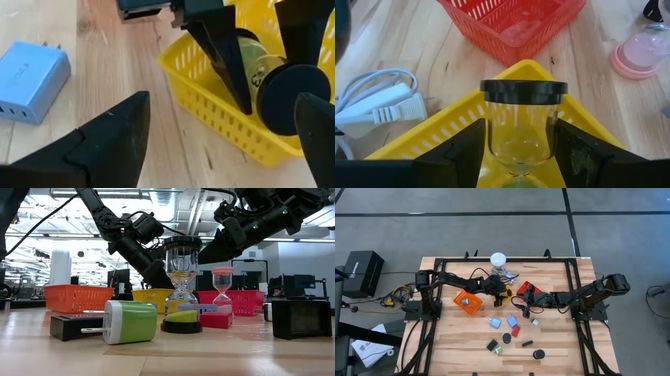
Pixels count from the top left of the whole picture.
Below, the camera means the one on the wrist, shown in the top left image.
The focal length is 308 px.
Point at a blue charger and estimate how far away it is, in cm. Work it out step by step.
Pixel: (22, 81)
Opposite edges: (1, 116), (46, 46)
Apparent size = √((46 - 1)² + (116 - 46)²) = 83 px
True size ≈ 6.2 cm
Distance from the camera = focal length × true size / apparent size = 308 × 6.2 / 83 = 23.0 cm
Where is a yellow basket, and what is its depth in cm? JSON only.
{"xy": [243, 136], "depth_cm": 20.8}
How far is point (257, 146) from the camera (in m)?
0.20
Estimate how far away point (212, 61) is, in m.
0.21
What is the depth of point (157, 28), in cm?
31.5
